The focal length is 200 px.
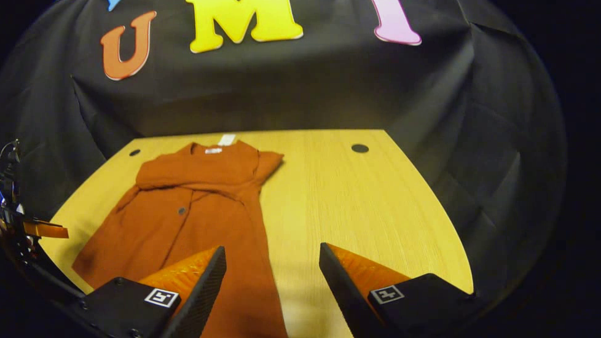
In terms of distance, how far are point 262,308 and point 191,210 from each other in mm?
267

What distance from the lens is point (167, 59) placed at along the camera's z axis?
1.481 feet

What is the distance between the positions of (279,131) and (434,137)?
65.5 centimetres

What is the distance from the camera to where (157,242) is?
27.4 centimetres

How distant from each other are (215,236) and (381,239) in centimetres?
29.9

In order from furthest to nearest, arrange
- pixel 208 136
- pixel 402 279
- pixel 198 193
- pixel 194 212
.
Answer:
pixel 208 136 → pixel 198 193 → pixel 194 212 → pixel 402 279

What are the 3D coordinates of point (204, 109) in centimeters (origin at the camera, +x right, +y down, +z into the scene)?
(-33.8, -24.1, 61.0)

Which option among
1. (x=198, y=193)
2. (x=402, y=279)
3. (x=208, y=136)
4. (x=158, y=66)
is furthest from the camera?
(x=208, y=136)

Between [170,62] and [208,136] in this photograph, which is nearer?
[170,62]

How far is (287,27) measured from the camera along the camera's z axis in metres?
0.434

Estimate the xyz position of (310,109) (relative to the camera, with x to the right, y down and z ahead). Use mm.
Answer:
(36, -228, 635)

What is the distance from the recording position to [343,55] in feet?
1.632

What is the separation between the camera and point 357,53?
0.492 metres

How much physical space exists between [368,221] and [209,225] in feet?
1.002

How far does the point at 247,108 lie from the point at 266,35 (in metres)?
0.288

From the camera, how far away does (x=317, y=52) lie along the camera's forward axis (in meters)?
0.489

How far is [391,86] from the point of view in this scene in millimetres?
572

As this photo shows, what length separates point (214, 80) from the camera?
52.9cm

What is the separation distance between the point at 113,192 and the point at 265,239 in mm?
491

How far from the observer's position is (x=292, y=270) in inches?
10.63

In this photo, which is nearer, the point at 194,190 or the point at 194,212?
the point at 194,212

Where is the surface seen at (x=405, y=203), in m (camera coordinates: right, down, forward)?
(0.234, 0.087, 0.386)
